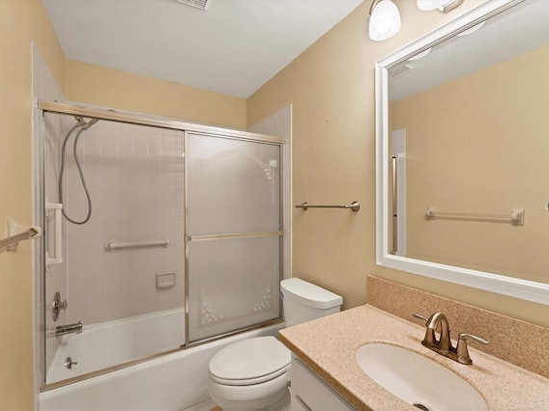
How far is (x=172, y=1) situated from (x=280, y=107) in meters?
1.01

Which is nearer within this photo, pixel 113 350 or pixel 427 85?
pixel 427 85

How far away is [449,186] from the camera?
1015mm

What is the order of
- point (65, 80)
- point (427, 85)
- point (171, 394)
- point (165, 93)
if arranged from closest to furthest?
point (427, 85)
point (171, 394)
point (65, 80)
point (165, 93)

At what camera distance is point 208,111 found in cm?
243

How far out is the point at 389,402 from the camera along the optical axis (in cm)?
62

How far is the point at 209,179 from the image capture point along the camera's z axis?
1.69 metres

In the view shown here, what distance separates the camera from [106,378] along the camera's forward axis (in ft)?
4.35

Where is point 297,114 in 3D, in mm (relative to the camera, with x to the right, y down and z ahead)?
(172, -703, 1869)

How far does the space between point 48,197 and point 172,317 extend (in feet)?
4.61

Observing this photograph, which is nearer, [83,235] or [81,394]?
[81,394]

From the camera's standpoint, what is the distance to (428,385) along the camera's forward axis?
83 centimetres

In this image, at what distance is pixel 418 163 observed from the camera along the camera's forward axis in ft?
3.70

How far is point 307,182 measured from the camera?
1.78 metres

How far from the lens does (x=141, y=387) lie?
1414 millimetres

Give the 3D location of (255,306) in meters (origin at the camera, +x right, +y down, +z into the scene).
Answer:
(-0.15, 0.79, 1.89)

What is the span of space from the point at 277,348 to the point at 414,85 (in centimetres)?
158

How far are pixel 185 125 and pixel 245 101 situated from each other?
4.05 feet

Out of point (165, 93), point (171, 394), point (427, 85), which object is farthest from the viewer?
point (165, 93)

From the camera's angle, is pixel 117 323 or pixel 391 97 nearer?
pixel 391 97

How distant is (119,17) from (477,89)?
1906mm

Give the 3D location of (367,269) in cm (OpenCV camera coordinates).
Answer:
(50, 35, 132)

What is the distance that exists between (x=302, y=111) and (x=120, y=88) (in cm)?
156
